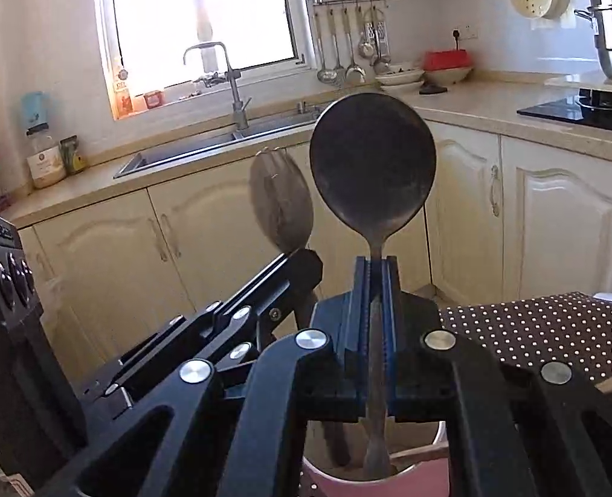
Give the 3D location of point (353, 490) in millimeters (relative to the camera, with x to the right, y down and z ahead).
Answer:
(15, 118, 151)

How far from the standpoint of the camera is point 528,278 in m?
0.85

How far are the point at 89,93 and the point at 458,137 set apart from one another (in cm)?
146.4

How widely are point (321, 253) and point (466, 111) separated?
63.0cm

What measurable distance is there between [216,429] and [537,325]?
353 millimetres

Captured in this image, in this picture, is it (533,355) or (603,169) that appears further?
(603,169)

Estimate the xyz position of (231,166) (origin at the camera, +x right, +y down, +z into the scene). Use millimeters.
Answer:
(-213, -220, 1012)

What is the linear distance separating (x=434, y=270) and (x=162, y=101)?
4.303 feet

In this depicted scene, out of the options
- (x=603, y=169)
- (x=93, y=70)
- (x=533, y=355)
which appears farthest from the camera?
(x=93, y=70)

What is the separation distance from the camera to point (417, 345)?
0.09 m

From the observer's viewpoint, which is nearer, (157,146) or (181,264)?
(181,264)

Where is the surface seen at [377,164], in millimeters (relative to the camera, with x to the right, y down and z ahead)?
(25, -29, 124)

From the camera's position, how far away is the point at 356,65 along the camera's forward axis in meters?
1.52

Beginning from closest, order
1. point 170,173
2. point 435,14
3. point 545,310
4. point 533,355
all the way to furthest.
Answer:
point 533,355
point 545,310
point 170,173
point 435,14

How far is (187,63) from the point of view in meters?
1.41

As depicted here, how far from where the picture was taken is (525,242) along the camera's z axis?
0.81 metres

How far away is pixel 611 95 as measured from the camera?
57.6 cm

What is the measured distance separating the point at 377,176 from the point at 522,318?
0.31m

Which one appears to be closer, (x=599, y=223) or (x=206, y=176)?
(x=599, y=223)

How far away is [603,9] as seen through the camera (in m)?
0.48

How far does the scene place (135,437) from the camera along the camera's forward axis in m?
0.07

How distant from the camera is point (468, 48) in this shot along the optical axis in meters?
1.42

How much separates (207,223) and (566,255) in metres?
0.94
